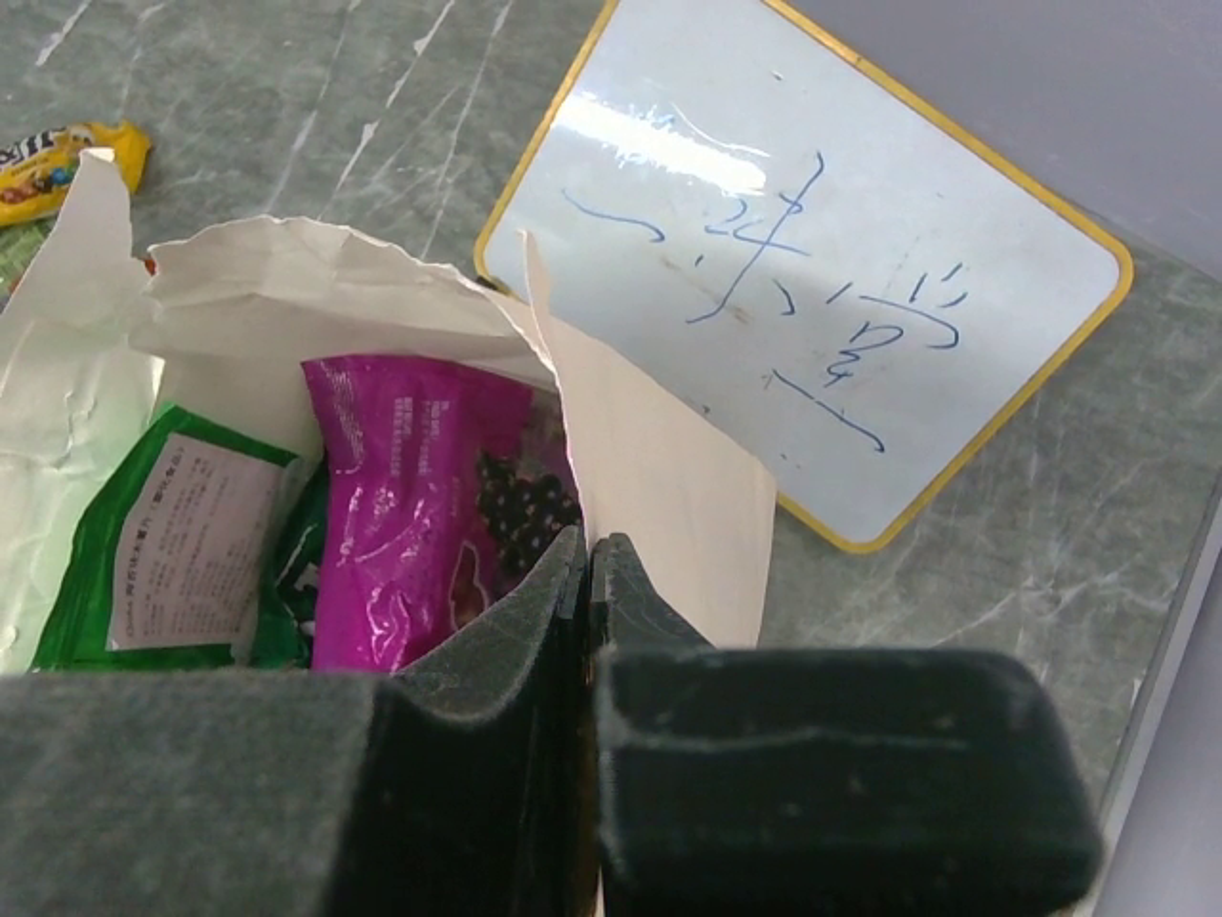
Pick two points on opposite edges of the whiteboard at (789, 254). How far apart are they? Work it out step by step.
Real size ≈ 29.6 cm
Endpoints: (563, 88), (1008, 415)
Apparent size = √((1008 − 563)² + (415 − 88)²) = 552 px
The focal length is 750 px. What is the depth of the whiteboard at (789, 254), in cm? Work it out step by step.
Depth = focal length × real size / apparent size = 750 × 29.6 / 552 = 40.2 cm
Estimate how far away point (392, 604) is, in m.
0.282
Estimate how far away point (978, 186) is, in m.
0.368
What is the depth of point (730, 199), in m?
0.401
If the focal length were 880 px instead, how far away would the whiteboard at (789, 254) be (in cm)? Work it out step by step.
Depth = focal length × real size / apparent size = 880 × 29.6 / 552 = 47.2 cm
